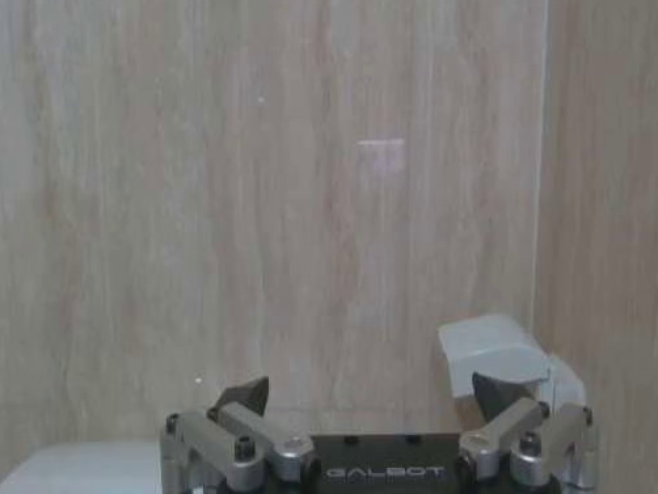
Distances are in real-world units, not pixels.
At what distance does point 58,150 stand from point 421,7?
1.741 feet

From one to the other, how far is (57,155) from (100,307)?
171 millimetres

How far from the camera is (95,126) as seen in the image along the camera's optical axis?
623mm

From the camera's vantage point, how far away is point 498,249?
601 millimetres

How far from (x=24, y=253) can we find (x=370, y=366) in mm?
519

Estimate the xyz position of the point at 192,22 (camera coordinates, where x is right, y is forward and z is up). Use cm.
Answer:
(-18.5, 60.2, 23.0)

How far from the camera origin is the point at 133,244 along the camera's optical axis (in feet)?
2.089

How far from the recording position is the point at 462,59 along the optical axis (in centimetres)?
58.3

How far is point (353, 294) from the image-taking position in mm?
623

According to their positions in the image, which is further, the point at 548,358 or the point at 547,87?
the point at 547,87

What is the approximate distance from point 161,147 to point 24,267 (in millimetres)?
246

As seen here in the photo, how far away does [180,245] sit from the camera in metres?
0.632

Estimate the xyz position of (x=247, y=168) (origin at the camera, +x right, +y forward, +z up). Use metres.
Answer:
(-0.113, 0.616, 0.084)

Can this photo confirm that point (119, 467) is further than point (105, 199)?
No

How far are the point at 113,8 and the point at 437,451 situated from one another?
0.642 meters

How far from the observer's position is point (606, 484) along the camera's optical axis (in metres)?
0.416

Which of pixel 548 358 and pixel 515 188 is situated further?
pixel 515 188

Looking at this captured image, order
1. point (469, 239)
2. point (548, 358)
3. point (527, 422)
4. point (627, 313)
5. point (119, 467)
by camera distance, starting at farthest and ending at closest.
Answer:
point (469, 239) > point (119, 467) > point (548, 358) > point (627, 313) > point (527, 422)

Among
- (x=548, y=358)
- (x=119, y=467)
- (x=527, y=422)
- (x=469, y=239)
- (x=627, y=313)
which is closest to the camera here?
(x=527, y=422)

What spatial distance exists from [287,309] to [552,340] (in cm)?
36.7

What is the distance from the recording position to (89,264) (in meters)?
0.643

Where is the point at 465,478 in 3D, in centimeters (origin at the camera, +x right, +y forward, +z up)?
(4.3, 12.8, -5.4)

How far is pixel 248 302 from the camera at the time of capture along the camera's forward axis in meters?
0.634
